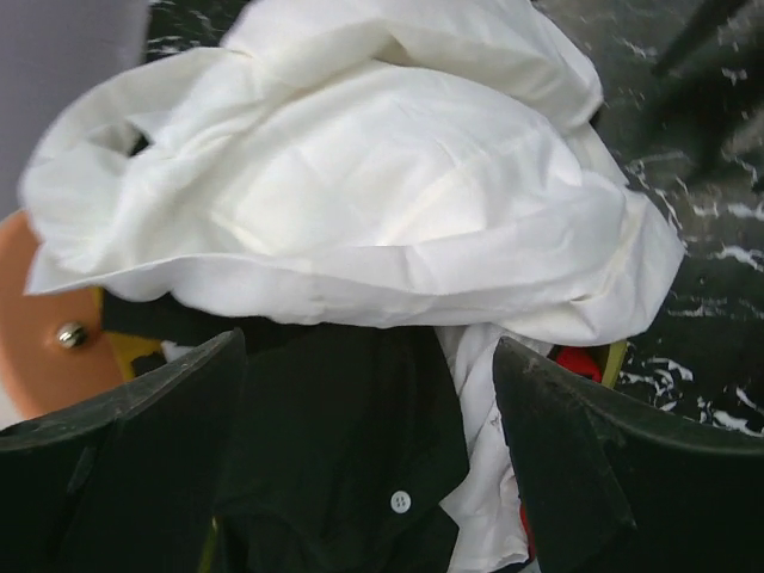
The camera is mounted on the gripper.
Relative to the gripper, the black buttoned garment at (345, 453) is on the left.
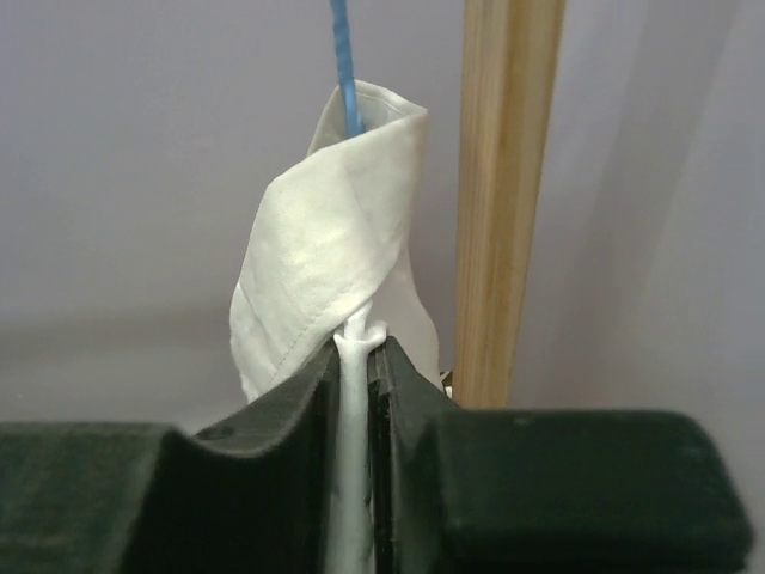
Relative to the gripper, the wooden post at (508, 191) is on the right.
